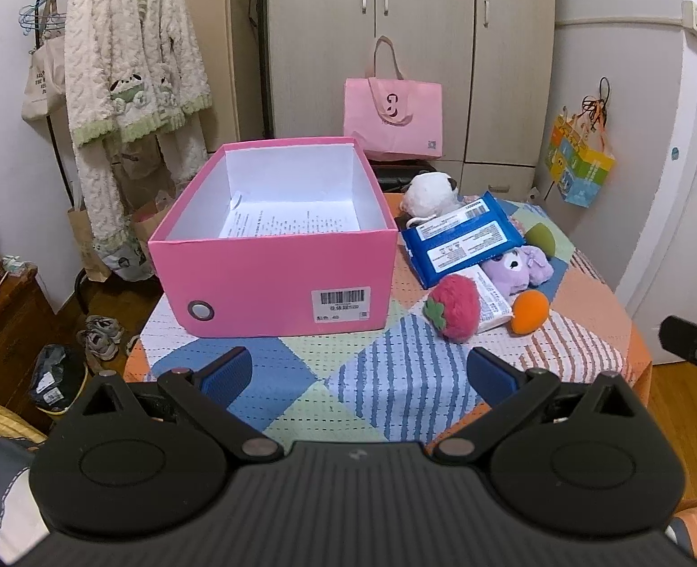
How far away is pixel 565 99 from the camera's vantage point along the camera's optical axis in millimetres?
903

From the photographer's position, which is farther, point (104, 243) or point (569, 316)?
point (104, 243)

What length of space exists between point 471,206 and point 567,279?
169 mm

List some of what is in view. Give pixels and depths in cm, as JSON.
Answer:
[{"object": "open pink cardboard box", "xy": [280, 281], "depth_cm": 26.9}, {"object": "fuzzy red strawberry plush", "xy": [453, 306], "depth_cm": 28.6}, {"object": "patchwork-clothed desk", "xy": [352, 398], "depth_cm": 26.5}]

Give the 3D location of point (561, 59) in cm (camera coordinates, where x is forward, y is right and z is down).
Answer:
(86.2, 81.0, -84.2)

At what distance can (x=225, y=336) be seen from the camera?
304 millimetres

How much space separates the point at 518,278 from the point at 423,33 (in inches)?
38.37

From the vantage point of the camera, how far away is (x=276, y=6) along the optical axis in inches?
30.97

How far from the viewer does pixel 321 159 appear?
0.481m

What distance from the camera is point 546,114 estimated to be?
1.048 m

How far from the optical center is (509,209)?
0.539 metres

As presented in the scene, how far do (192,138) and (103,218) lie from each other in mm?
493

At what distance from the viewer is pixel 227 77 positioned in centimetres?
101.5

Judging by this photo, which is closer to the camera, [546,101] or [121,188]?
[546,101]

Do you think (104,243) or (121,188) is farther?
(121,188)

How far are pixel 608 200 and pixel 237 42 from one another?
1388 millimetres

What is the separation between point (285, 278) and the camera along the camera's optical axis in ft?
0.876

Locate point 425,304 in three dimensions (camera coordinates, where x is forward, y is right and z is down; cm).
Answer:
(32.7, 7.6, 2.1)
